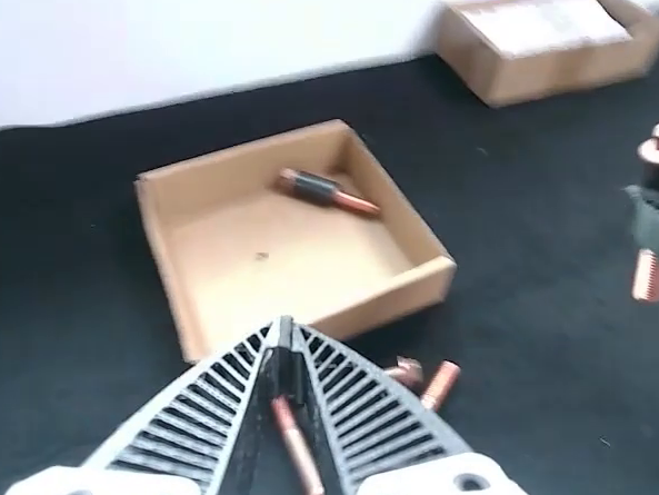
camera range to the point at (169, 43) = 0.43 m
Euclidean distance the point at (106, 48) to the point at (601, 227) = 0.42 m
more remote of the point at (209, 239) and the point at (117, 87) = the point at (117, 87)
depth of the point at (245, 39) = 0.46 m
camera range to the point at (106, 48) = 0.41 m
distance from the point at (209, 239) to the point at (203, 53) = 0.19 m
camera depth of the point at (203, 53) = 0.45 m
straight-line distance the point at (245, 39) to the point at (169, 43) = 0.07 m
